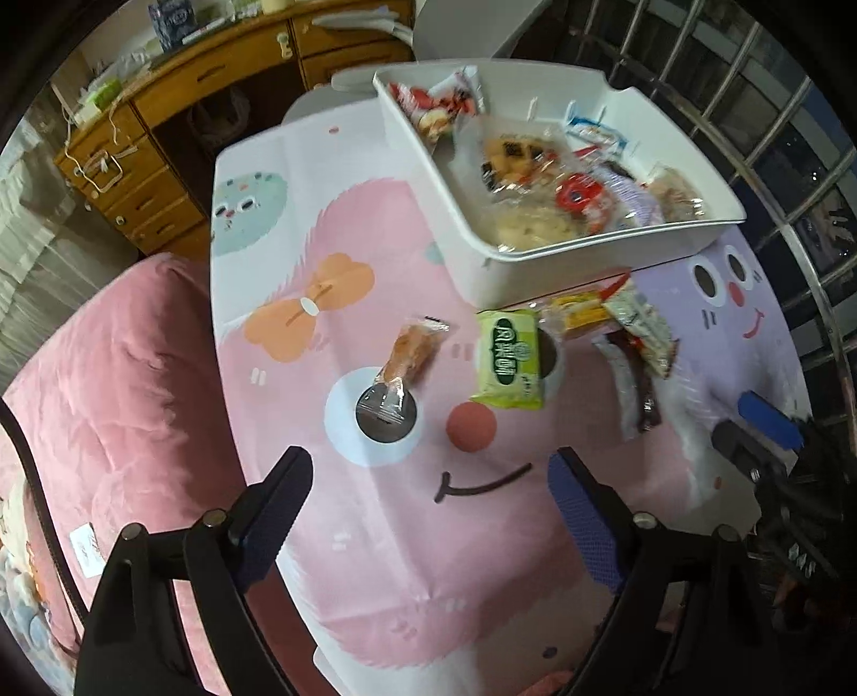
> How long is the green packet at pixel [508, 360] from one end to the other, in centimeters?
6.7 cm
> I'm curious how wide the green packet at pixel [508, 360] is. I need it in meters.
0.046 m
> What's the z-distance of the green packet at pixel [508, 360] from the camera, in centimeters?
21.3 cm
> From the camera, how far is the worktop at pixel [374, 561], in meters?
0.193 m
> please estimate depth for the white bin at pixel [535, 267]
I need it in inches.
6.8 in
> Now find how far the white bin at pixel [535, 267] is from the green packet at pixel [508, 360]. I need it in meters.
0.067 m
